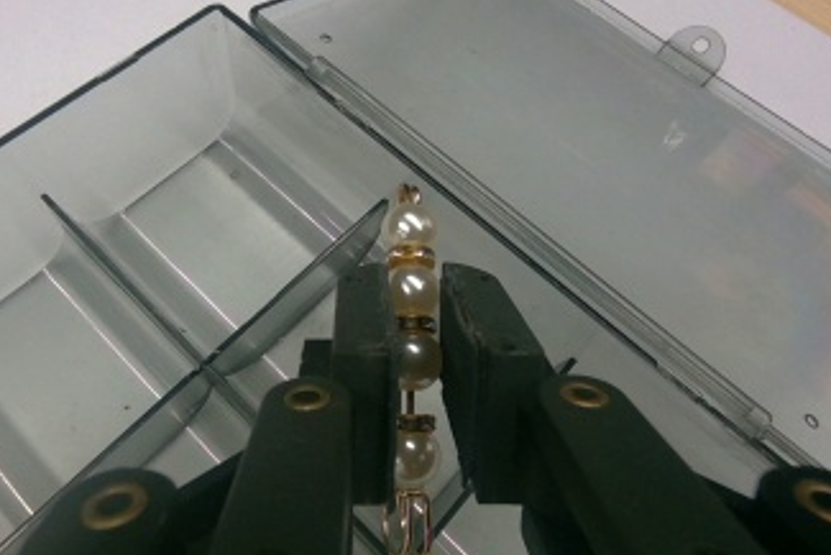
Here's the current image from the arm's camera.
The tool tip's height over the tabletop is 1.5 inches.
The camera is 5.7 inches above the tabletop.
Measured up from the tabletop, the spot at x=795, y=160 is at 0.0 inches.
